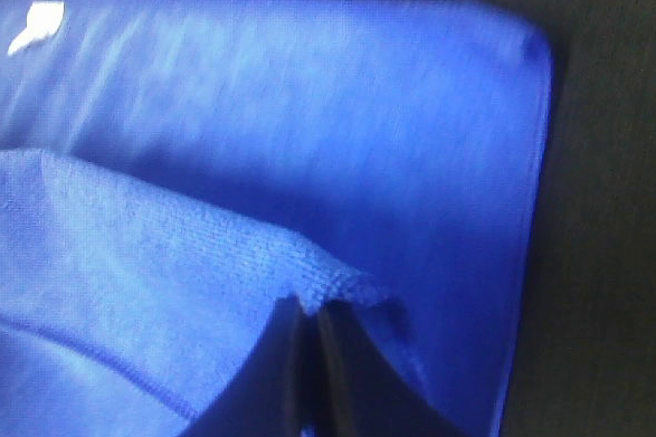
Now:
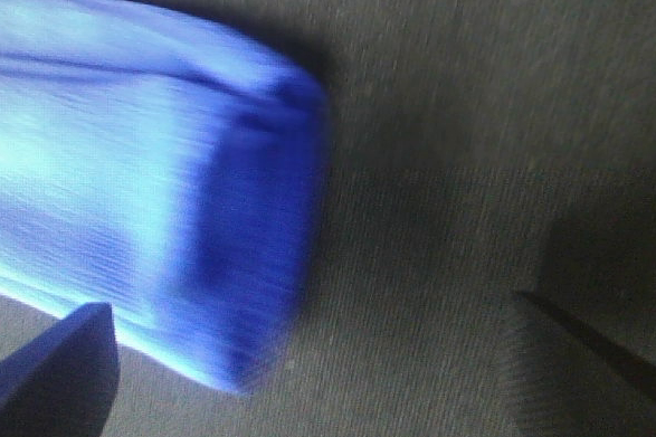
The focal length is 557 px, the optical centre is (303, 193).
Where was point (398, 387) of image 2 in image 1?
out of view
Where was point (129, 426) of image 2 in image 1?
out of view
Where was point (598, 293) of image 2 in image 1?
out of view
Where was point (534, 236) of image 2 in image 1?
out of view
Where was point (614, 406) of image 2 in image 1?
on the gripper
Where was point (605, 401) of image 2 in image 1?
on the gripper
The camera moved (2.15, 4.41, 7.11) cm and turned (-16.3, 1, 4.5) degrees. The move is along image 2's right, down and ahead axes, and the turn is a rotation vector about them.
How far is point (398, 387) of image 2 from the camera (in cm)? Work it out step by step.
Match in image 1: out of view, so can't triangulate
Estimated depth ≈ 15.4 cm
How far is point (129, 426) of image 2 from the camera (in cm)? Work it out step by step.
Match in image 1: out of view, so can't triangulate
Estimated depth ≈ 19.9 cm
